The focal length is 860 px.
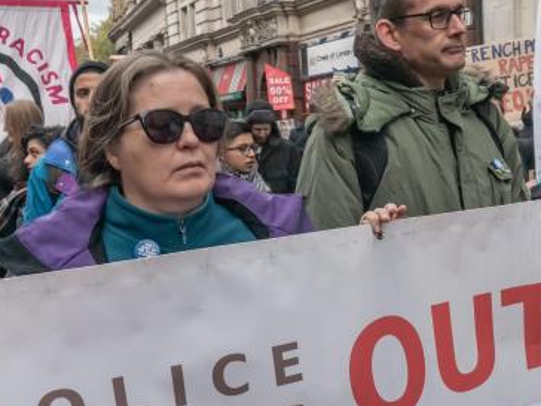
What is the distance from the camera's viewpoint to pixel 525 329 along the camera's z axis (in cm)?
217

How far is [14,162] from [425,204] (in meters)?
3.81

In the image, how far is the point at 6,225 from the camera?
4.57m

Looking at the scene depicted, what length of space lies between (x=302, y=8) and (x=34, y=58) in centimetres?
1981

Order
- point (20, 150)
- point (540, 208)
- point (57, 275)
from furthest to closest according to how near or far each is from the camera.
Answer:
point (20, 150) > point (540, 208) > point (57, 275)

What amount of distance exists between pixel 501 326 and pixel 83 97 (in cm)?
370

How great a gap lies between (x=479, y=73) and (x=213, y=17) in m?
31.6

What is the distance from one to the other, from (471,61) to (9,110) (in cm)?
597

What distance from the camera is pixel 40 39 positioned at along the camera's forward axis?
677 cm

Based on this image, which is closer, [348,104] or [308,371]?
[308,371]

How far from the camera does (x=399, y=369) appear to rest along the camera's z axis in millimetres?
1990

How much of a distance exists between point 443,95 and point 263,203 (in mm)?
796

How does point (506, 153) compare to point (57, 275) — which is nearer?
point (57, 275)

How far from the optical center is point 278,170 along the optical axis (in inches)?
306

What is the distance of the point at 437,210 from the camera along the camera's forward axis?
2354 mm

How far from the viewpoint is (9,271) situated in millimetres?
1734

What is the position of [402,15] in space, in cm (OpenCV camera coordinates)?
(38, -53, 243)

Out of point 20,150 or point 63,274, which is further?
point 20,150

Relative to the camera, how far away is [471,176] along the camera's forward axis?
7.93 feet

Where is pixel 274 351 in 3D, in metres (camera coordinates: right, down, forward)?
(0.01, 0.32, 1.83)

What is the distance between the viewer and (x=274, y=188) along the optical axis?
25.2 feet

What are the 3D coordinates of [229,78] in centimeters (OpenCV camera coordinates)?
(-131, -430, 3057)

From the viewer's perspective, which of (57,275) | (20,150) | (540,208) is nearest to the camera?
(57,275)
